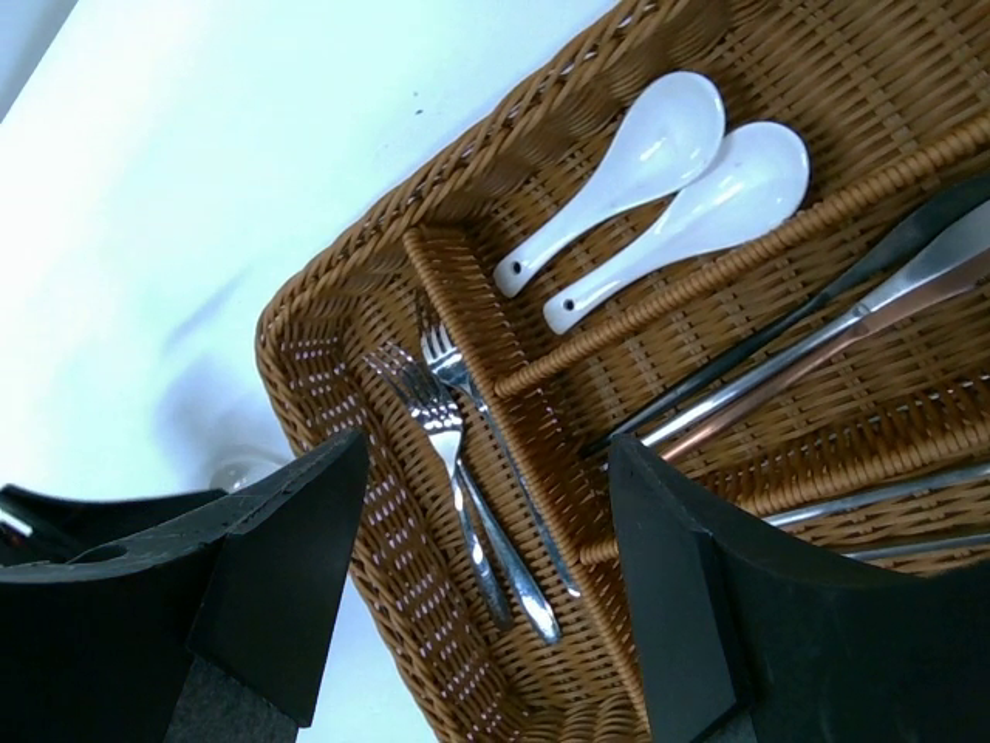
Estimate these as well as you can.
Question: How much farther forward along the gripper's pointing direction is the spoon at (669, 138) than the fingertips (m)?
Answer: 0.155 meters

Question: Relative to the gripper, is the wicker tray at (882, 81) on the left? Write 1 for yes and 0 for no.
Answer: 0

Question: Identify whether the spoon at (669, 138) is left or right of the gripper in the image.
Answer: Right

Question: how far in front of the tool tip is the wicker tray, along the approach
(Unit: m)
Answer: 0.153 meters

